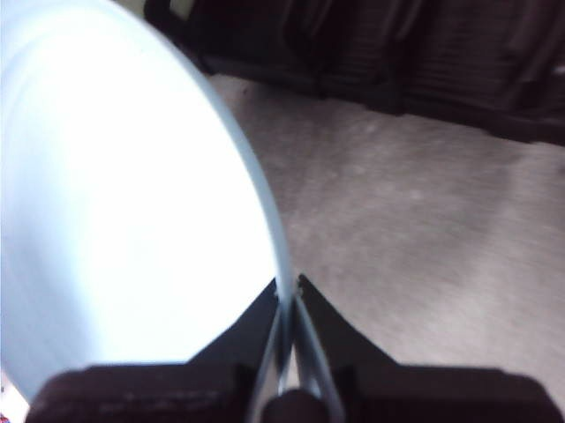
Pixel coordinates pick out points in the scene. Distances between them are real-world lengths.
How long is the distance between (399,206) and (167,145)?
0.152 m

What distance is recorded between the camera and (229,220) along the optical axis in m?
0.140

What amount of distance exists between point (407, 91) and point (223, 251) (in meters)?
0.148

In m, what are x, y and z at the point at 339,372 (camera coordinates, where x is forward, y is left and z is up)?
(0.070, -0.009, -0.028)

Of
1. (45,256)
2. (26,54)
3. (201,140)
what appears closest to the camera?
(201,140)

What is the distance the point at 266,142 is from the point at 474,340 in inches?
7.37

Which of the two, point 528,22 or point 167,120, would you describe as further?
point 528,22

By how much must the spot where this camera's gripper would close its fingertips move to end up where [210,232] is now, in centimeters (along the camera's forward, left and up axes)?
(1.5, 2.9, 1.8)

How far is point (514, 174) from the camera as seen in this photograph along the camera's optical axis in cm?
21.9

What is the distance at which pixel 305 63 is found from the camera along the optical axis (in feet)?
0.779

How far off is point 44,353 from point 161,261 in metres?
0.093

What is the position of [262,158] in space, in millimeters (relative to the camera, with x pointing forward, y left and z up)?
(297, 20, 39)

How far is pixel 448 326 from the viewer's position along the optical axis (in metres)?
0.228

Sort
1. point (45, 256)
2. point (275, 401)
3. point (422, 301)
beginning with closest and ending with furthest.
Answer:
point (275, 401), point (45, 256), point (422, 301)

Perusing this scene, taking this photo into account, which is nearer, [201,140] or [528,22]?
[201,140]

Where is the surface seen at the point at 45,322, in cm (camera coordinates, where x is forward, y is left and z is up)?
(20.7, 12.7, -5.9)

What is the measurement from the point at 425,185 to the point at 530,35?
9.2 cm

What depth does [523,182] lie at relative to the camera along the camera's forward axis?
0.216 meters

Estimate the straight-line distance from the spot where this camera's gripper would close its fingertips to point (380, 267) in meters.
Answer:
0.128

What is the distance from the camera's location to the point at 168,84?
0.131m

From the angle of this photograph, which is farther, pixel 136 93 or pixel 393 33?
pixel 393 33

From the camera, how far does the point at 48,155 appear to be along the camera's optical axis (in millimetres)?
183

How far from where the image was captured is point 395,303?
24.3 centimetres

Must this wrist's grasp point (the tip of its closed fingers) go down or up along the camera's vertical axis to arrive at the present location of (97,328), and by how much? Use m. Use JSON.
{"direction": "down", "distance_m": 0.033}

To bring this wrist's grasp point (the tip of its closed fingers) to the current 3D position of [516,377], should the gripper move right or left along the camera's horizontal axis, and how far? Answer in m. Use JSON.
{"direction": "right", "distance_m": 0.033}

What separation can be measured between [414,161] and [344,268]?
0.080 metres

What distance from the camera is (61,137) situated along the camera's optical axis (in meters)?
0.176
